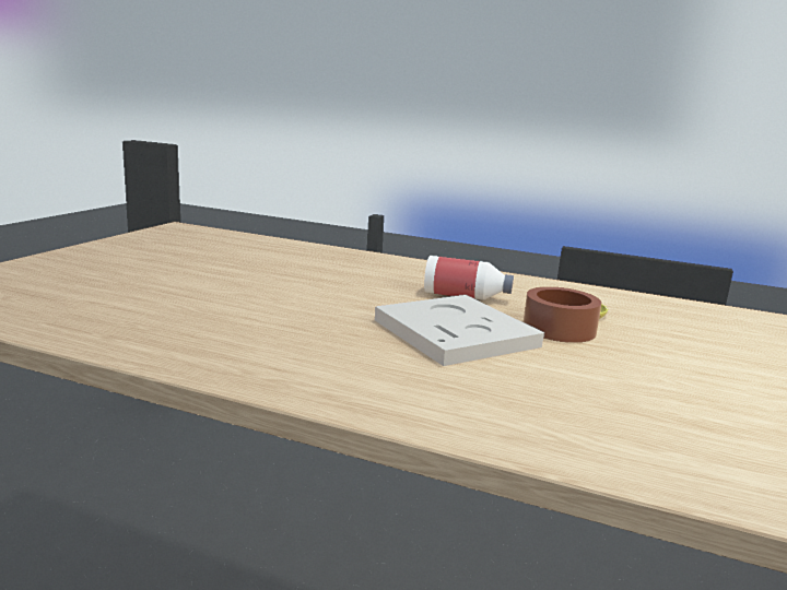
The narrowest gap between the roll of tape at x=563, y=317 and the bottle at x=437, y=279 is 60 mm.
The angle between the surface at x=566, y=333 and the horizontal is 90°.
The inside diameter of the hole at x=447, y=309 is 51 mm.
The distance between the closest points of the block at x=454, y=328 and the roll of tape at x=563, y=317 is 22 mm.
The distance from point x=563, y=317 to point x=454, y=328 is 151 mm.
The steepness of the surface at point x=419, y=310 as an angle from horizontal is 0°.
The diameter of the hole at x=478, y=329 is 34 mm.
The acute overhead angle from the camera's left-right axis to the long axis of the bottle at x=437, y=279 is 14°.
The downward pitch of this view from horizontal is 17°.
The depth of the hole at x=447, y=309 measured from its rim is 5 mm.
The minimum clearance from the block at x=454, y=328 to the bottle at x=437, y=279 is 27 mm.
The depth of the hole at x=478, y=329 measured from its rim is 4 mm.
